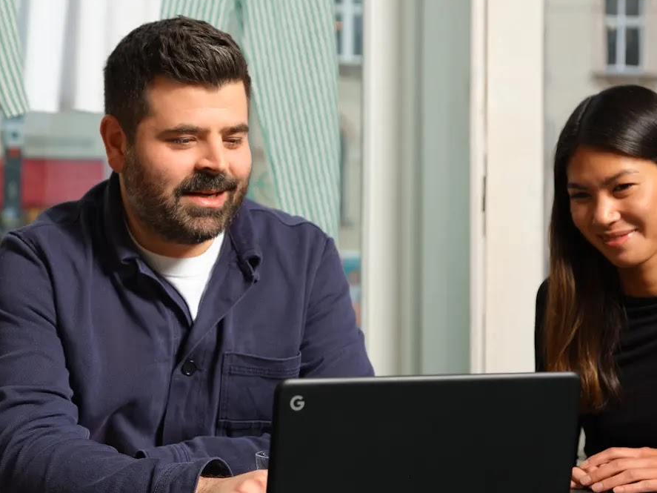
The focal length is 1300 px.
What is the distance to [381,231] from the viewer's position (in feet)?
10.7

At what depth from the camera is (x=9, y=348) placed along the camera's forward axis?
154 centimetres

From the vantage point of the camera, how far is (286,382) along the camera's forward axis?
1.04 metres

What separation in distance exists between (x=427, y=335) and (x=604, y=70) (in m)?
0.77

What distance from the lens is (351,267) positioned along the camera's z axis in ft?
10.8

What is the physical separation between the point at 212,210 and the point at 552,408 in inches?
24.5

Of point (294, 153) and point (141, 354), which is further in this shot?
point (294, 153)

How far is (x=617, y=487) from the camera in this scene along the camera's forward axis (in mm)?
1600

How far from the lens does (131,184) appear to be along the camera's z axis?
1.68 m

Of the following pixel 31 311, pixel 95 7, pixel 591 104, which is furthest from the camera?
pixel 95 7

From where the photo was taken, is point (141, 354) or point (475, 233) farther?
point (475, 233)

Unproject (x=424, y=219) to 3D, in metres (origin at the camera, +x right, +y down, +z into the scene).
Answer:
(0.23, -0.07, 3.21)

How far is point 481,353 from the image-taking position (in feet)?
10.0

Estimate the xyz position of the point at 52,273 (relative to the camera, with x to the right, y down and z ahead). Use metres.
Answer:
(-0.34, 0.04, 1.61)

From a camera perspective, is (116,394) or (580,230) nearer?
(116,394)

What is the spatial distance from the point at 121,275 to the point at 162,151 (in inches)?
6.6

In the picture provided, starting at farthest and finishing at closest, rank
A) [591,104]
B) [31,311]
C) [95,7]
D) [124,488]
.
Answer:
[95,7] → [591,104] → [31,311] → [124,488]

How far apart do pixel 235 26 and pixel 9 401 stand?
69.8 inches

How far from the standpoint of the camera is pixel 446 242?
3.18 m

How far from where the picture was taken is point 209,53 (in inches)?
66.2

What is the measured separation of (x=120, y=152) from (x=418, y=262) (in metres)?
1.60

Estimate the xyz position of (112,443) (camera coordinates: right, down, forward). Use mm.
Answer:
(-272, 249, 1633)

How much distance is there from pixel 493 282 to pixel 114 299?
157cm
